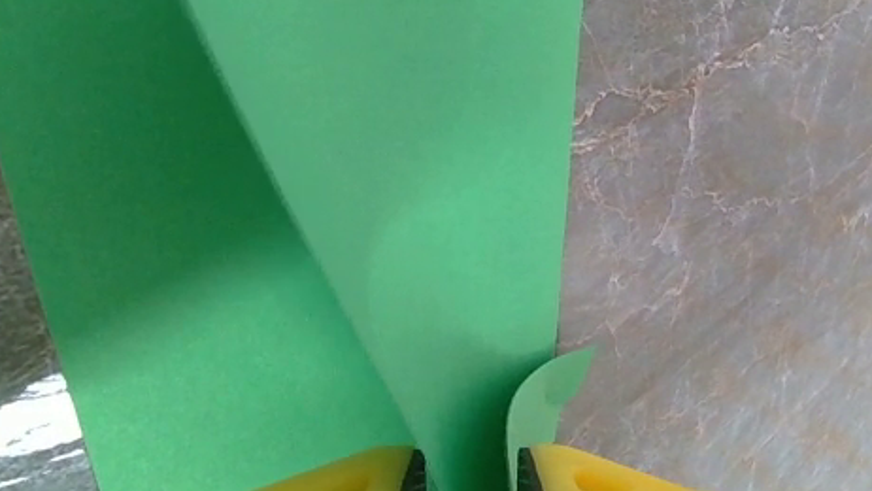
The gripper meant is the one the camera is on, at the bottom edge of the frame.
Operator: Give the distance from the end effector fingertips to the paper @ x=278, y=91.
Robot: 2.2 inches
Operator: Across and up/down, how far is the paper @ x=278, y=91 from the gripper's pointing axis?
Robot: 1.0 inches to the left / 1.7 inches up
